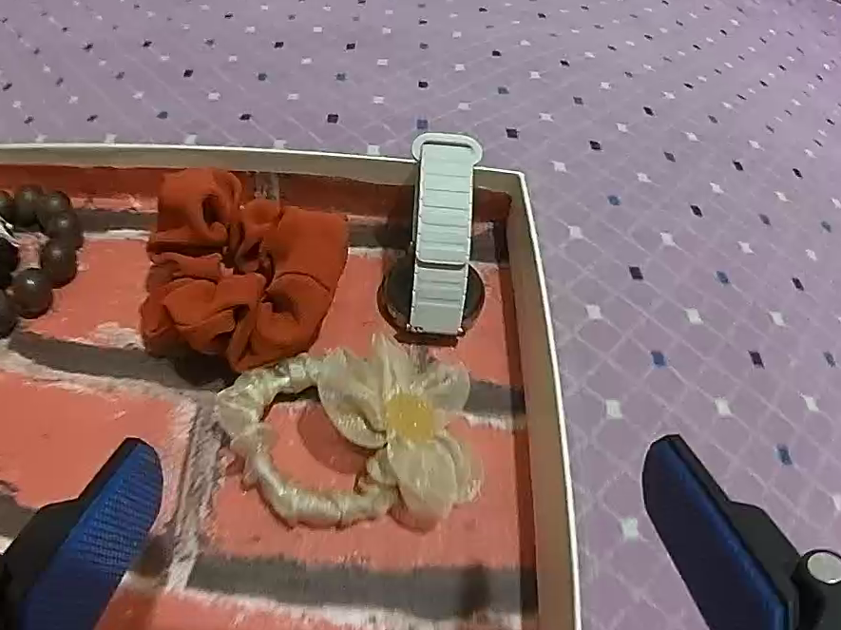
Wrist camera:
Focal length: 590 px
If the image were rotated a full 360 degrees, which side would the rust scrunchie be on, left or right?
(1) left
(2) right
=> 1
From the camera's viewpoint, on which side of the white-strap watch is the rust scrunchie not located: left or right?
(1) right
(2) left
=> 1
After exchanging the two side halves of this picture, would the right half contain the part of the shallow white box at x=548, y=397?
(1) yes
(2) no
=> 2
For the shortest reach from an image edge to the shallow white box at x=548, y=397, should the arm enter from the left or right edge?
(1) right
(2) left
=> 1
